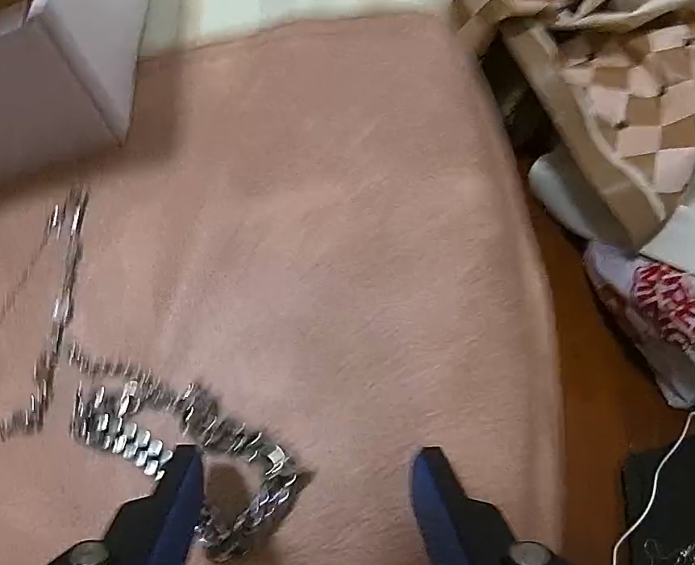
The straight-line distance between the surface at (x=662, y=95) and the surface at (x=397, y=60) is 48 centimeters.
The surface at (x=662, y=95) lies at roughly 47 centimeters from the camera.
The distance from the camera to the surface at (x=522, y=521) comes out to 12 centimeters.
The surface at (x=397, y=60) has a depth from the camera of 18 centimeters.
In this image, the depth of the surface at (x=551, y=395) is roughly 14 centimeters.
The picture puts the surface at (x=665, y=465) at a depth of 49 centimeters.
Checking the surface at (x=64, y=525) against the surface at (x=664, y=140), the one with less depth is the surface at (x=64, y=525).
